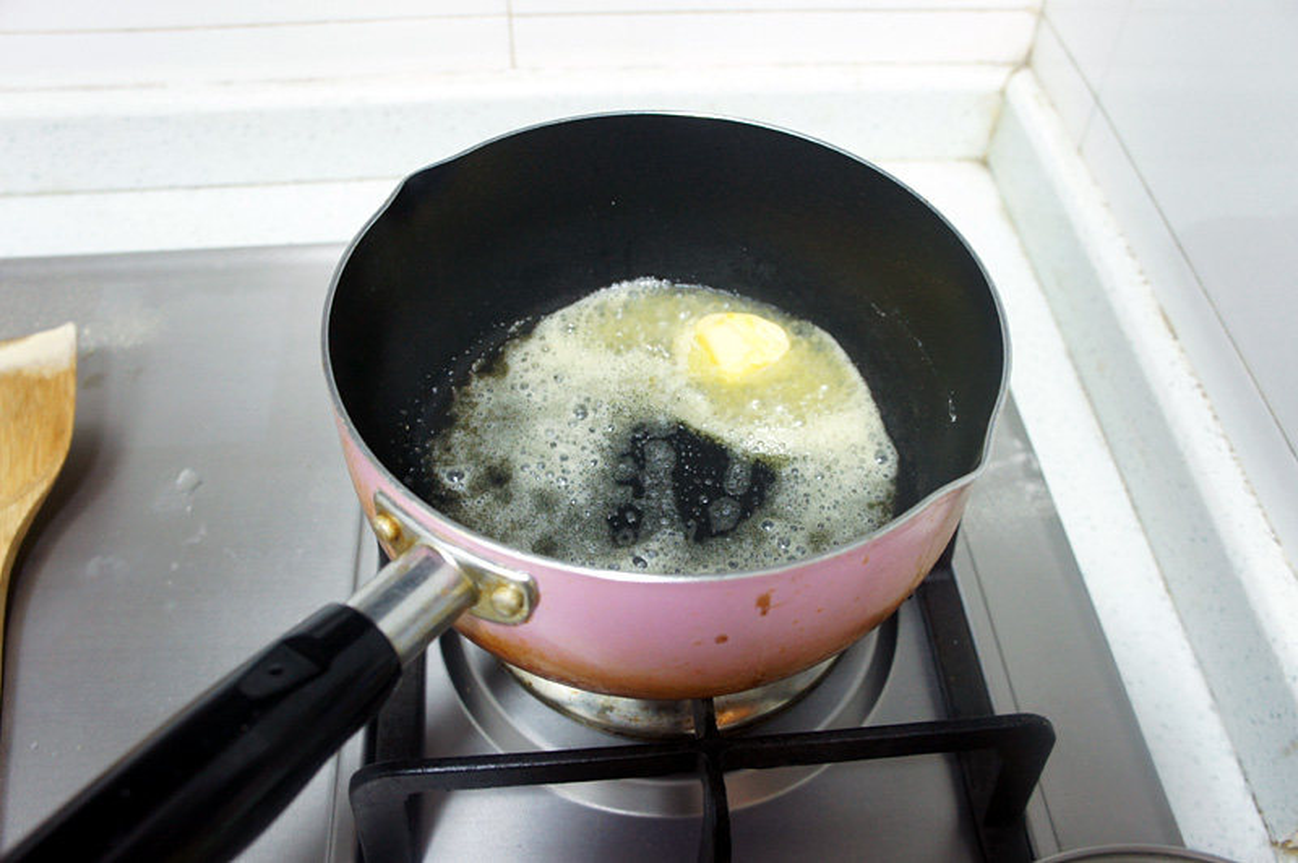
(1) What does the pot rim measure lengthwise in cm? Round it. Format: JSON
Solution: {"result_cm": 16}
(2) Camera-to-pot rim range in cm? Round it. Format: JSON
Solution: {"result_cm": 36}
